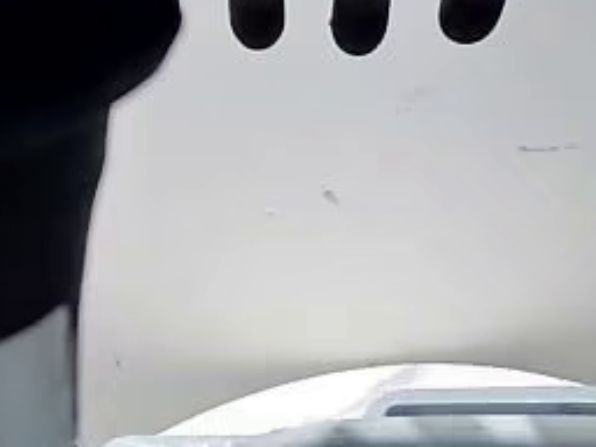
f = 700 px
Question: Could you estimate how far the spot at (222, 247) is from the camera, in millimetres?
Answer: 634 mm

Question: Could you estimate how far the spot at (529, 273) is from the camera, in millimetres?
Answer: 568 mm

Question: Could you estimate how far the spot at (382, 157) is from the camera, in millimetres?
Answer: 560 mm

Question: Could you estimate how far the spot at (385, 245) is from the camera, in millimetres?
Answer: 591 mm

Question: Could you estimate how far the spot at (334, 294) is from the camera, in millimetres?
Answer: 623 mm

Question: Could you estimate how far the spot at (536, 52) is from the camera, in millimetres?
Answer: 497 mm

